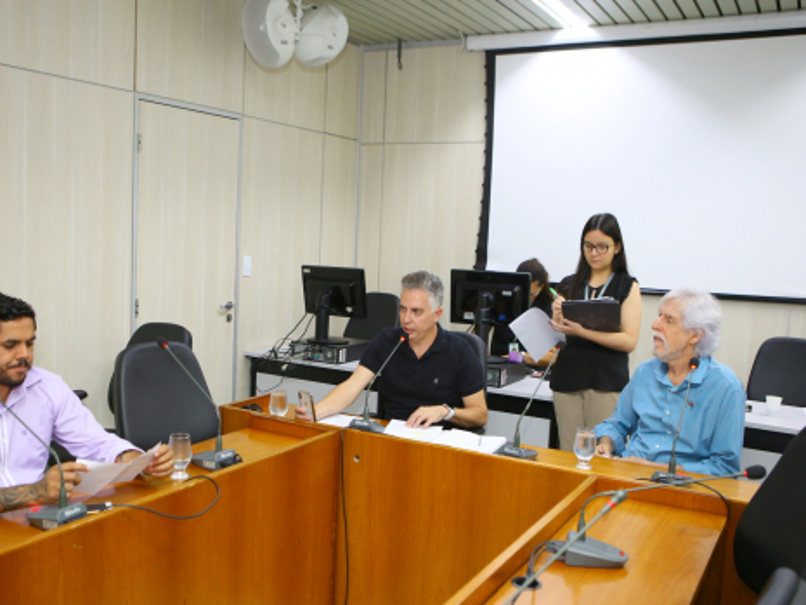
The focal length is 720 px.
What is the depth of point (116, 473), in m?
1.748
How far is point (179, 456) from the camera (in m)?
2.006
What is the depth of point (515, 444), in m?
2.295
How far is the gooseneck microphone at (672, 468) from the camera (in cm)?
204.9
